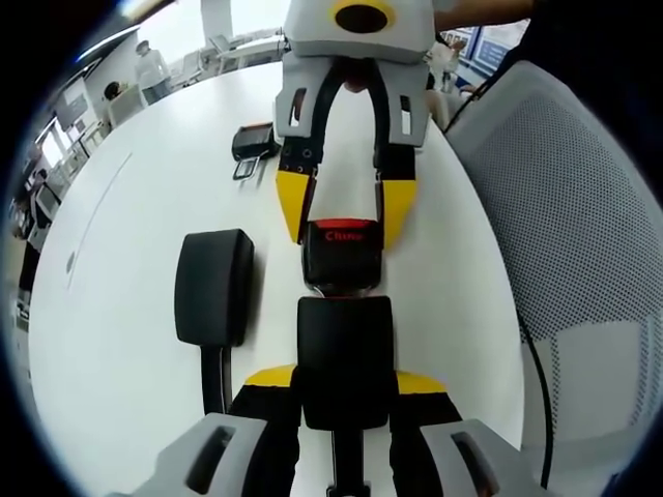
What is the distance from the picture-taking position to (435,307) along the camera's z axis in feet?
0.478

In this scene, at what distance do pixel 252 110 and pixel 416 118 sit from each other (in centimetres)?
26.1

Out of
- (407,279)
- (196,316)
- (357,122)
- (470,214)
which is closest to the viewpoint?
(196,316)

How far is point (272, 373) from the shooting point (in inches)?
3.63

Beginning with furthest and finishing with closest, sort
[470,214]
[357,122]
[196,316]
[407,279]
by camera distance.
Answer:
[357,122] → [470,214] → [407,279] → [196,316]

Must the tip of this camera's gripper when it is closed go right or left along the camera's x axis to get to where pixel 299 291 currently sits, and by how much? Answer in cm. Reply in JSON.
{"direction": "left", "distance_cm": 3.1}

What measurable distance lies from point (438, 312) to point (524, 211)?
0.150m

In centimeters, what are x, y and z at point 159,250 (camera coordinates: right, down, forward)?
(-16.7, -1.2, 15.0)

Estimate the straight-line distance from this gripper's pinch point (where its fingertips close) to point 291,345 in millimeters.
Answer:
39

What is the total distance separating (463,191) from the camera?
0.196m

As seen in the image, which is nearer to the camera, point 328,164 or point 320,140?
point 320,140

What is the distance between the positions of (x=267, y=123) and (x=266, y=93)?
0.164 meters

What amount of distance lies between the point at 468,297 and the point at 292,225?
0.469 feet

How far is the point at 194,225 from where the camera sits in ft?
0.529

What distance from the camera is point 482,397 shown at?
11.8 centimetres

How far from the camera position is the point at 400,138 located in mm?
117

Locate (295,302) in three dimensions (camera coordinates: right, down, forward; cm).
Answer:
(-3.0, 2.6, 14.2)

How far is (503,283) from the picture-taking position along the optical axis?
0.157 m

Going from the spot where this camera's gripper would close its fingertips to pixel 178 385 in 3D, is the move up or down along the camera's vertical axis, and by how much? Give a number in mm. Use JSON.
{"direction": "down", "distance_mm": 31}

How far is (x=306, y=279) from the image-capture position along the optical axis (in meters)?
0.134

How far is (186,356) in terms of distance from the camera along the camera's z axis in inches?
4.67

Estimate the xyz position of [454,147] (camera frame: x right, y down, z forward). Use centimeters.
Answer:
(15.7, -16.1, 24.4)

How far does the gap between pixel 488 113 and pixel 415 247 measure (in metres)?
0.225

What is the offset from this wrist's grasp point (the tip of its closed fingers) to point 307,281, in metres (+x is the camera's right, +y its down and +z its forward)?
(-0.024, -0.048, 0.018)

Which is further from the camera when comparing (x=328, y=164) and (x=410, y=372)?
(x=328, y=164)

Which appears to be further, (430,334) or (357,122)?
(357,122)

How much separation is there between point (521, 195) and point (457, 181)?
0.077m
